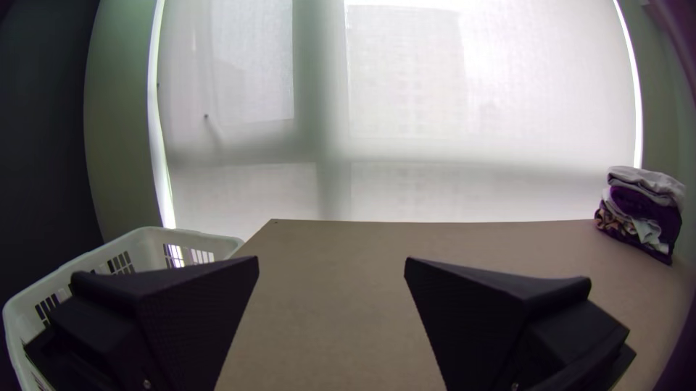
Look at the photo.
Q1. Estimate depth: the basket located at (148, 246). Give it in mm. Roughly is fine. Digits only.
A1. 574

Q2. Camera distance of point (415, 216), in mm? Roughly is fine. Digits only.
A2. 620

Q3. I need to know: is point (391, 7) over 200mm from the camera? (Y/N)
A3. Y.

Q4. Find the depth of point (358, 141). Give it in mm. Roughly is fine. Digits only.
A4. 589

Q5. Camera distance of point (379, 285), in mm? Roughly is fine. Digits only.
A5. 331

Q6. Please give distance of point (379, 285) from the basket located at (148, 246). Give it in mm. Roughly is fine. Digits only.
A6. 640

